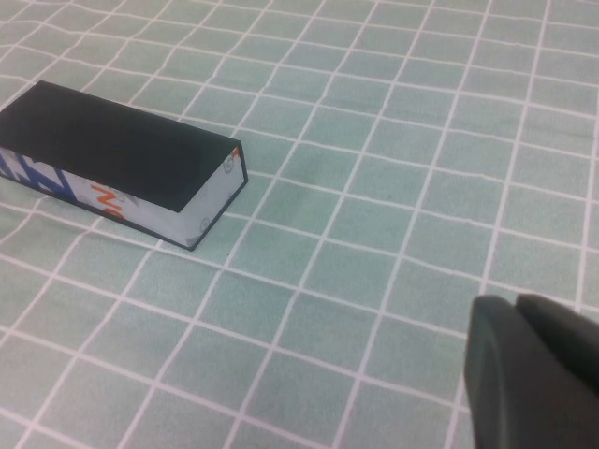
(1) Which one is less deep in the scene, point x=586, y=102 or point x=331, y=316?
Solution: point x=331, y=316
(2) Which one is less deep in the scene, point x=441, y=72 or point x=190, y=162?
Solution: point x=190, y=162
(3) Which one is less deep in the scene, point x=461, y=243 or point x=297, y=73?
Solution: point x=461, y=243
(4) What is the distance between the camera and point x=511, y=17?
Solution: ~506 mm
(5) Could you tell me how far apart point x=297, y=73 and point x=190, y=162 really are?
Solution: ~179 mm
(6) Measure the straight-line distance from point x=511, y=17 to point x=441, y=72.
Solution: ~102 mm
